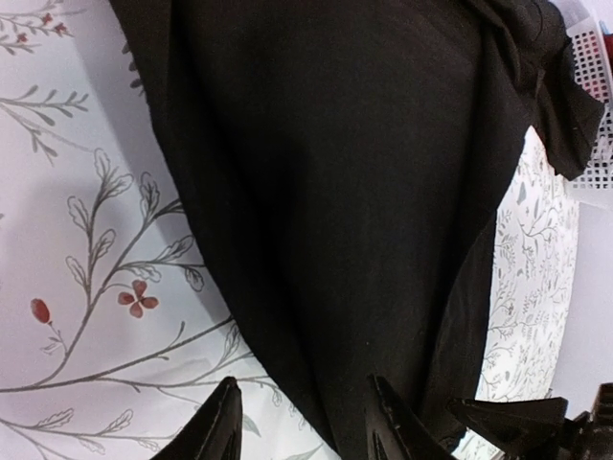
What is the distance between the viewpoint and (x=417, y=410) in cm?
17.8

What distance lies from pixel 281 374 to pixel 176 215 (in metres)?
0.073

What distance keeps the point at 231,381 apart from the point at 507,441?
201 millimetres

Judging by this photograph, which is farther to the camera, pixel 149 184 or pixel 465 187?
pixel 465 187

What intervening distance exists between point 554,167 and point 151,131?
46.2 cm

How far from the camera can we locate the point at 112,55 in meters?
0.083

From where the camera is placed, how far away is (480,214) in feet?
0.592

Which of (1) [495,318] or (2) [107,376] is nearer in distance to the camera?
(2) [107,376]

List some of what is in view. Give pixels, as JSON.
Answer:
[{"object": "black cloth", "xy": [334, 192]}]

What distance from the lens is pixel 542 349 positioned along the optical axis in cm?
39.7

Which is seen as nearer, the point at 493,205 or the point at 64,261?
the point at 64,261

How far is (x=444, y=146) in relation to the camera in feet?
0.572

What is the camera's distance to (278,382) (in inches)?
4.75

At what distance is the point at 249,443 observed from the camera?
11.8cm

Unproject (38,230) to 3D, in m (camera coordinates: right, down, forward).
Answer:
(-0.078, 0.001, 0.075)

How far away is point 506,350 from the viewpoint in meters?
0.280

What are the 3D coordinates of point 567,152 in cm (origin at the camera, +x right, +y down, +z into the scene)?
(33.5, -9.2, 31.4)

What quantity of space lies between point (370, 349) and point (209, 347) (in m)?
0.073
